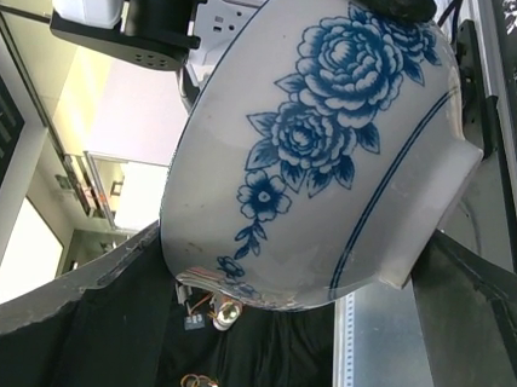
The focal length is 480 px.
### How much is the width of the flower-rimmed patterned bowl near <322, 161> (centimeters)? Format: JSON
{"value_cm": 6.6}

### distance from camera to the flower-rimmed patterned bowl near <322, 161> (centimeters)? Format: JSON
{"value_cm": 10.8}

